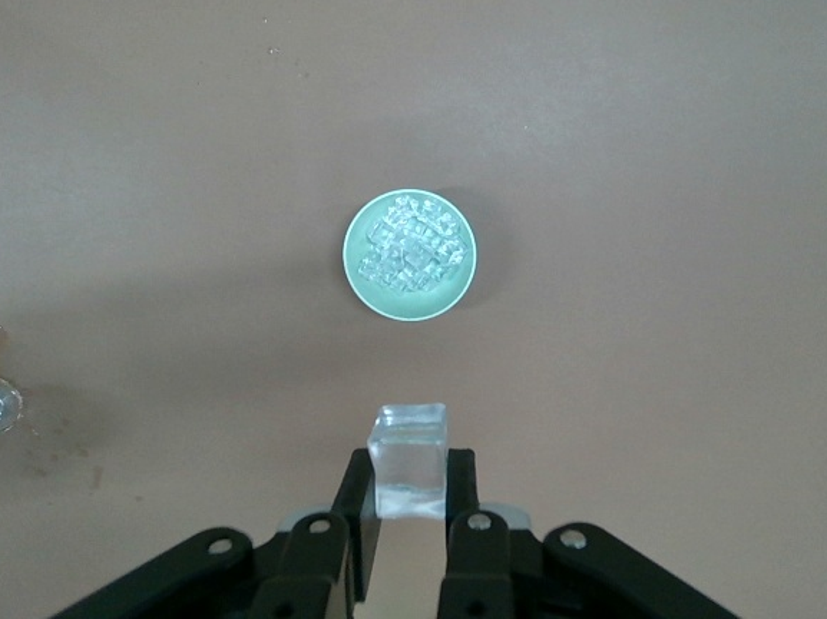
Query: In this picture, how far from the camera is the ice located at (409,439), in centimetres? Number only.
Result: 14.9
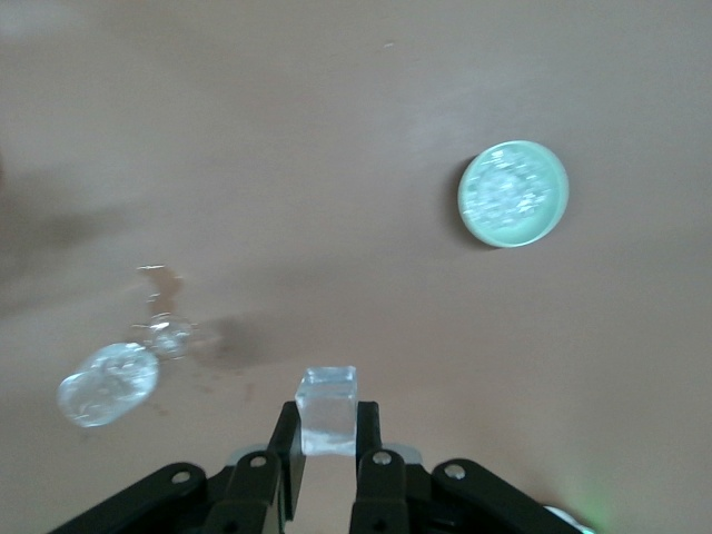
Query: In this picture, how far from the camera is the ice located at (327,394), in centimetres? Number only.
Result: 15.0
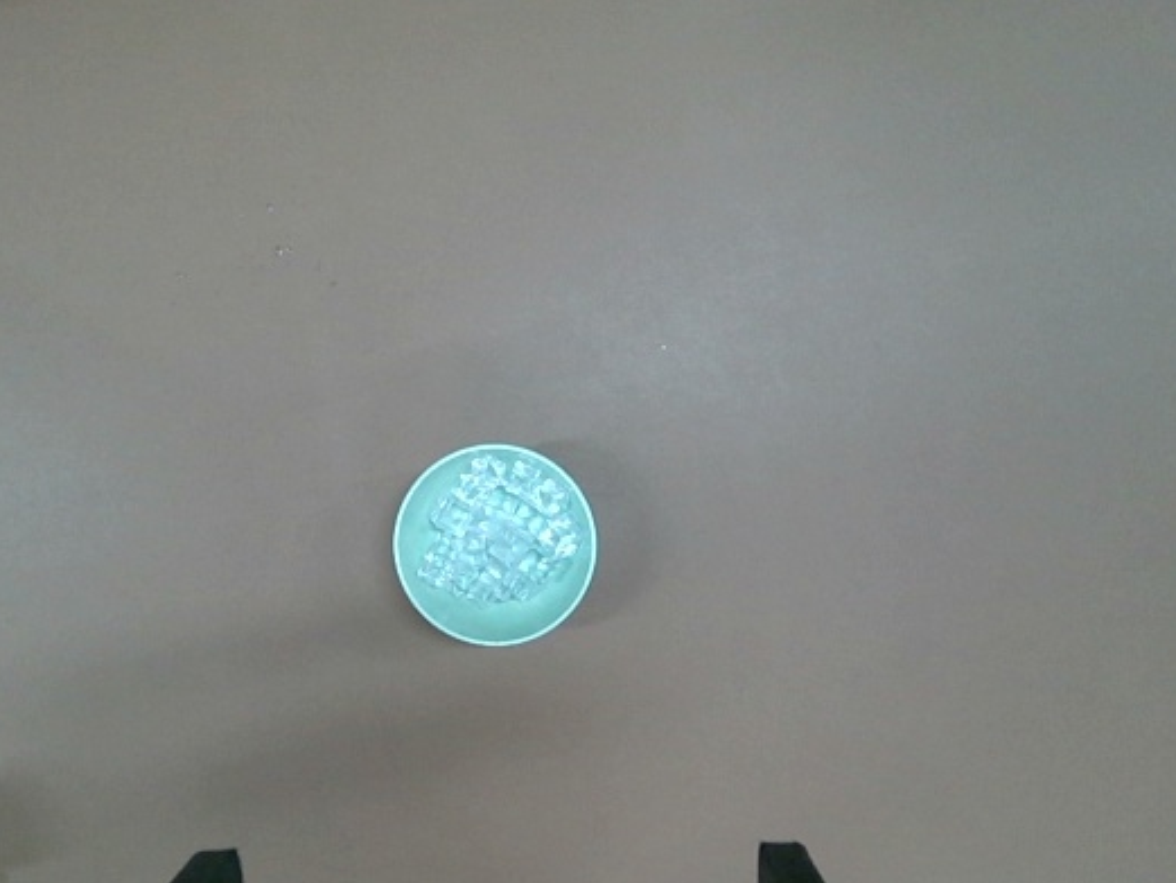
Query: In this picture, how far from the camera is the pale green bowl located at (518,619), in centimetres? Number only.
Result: 59.7
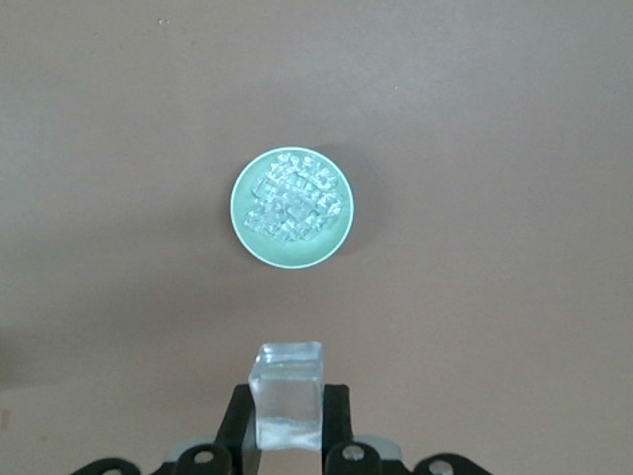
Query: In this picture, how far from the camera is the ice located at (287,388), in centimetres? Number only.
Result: 14.7
